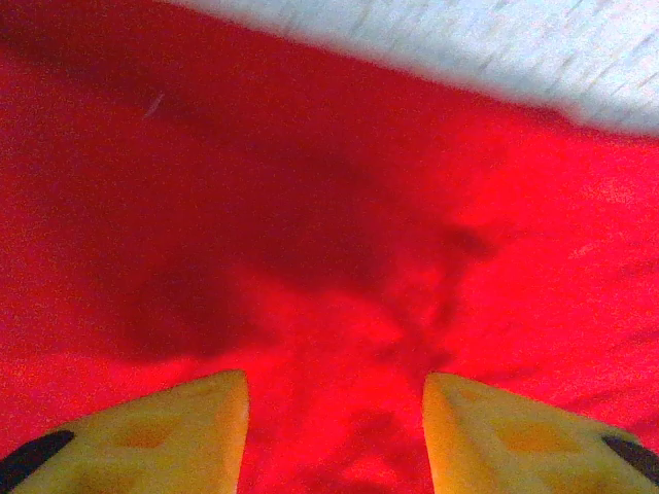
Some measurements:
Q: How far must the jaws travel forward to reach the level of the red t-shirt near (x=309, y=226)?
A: 3.6 cm
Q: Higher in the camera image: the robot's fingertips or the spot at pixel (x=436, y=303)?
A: the spot at pixel (x=436, y=303)
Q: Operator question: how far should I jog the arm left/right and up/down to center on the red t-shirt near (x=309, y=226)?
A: left by 0.8 cm, up by 2.6 cm
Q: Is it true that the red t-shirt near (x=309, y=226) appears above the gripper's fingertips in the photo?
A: yes
